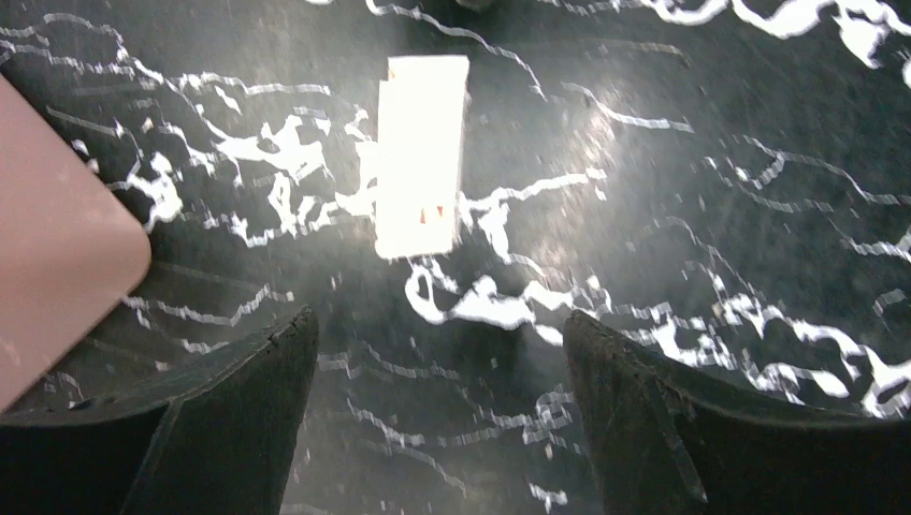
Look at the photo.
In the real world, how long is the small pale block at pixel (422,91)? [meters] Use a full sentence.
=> In real life, the small pale block at pixel (422,91) is about 0.072 m long.
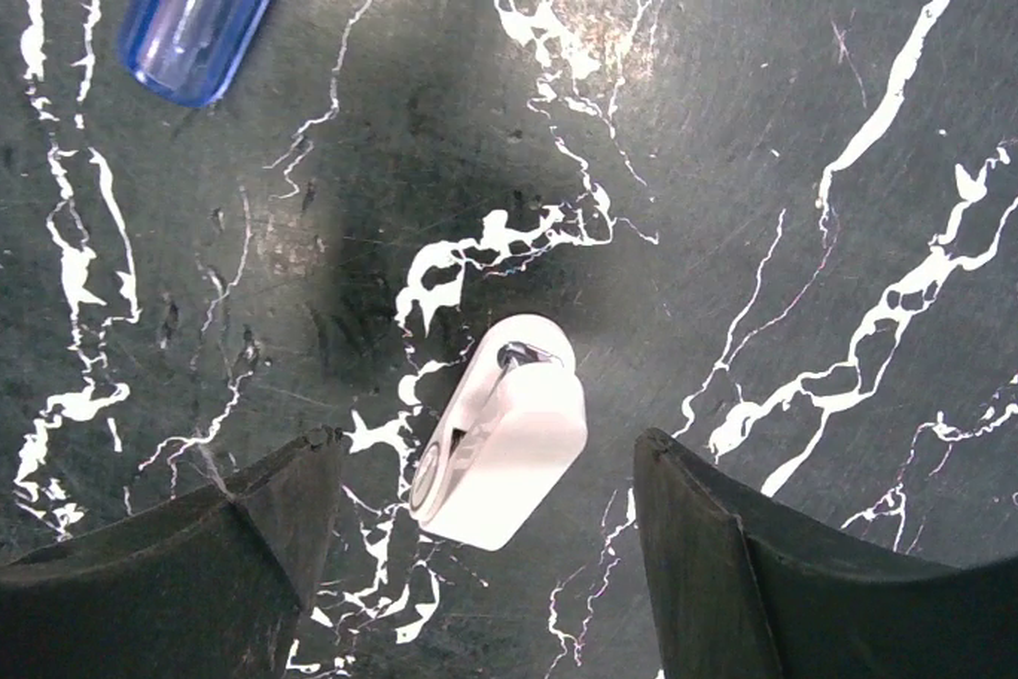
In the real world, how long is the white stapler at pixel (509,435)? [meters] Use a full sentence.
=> In real life, the white stapler at pixel (509,435) is about 0.065 m long.
